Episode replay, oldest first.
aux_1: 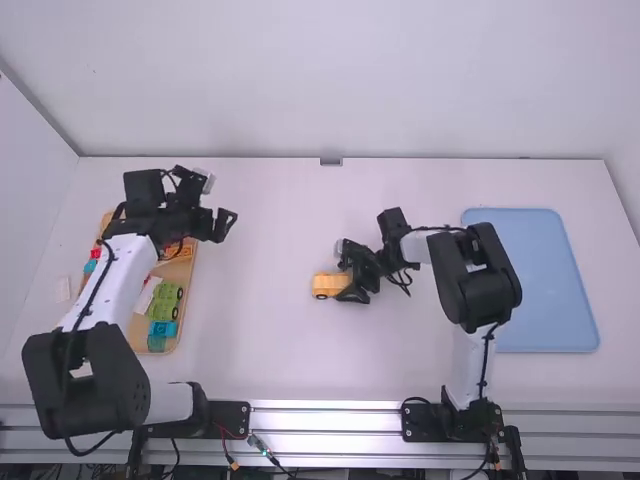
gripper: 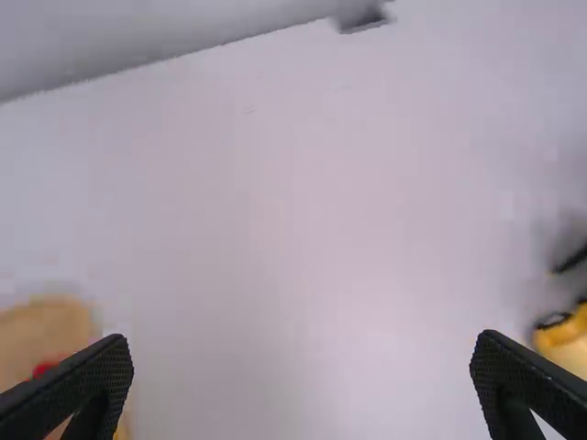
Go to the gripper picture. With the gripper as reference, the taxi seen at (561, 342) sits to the right.
